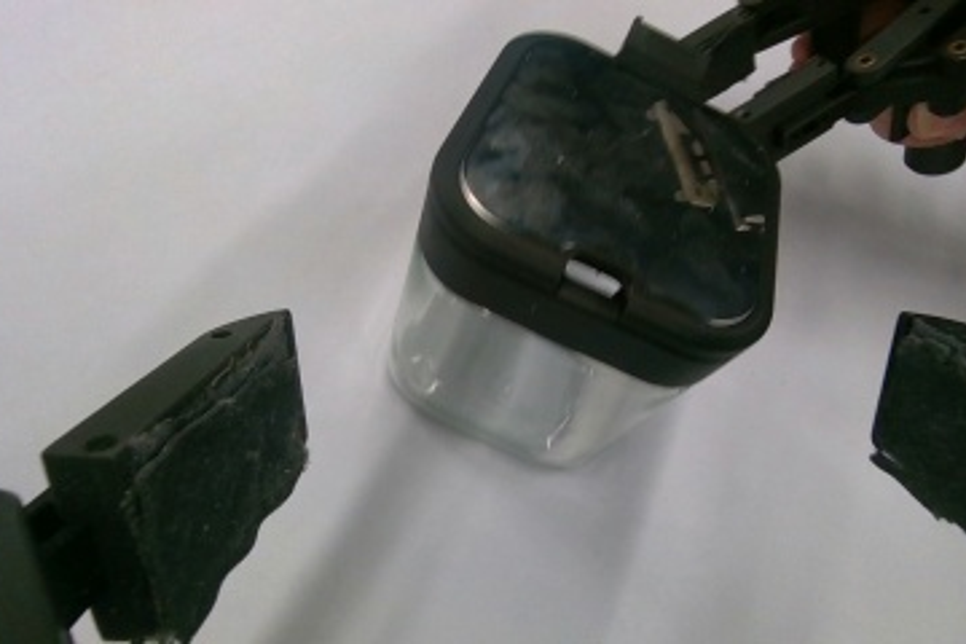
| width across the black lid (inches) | 3 |
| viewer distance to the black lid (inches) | 4 |
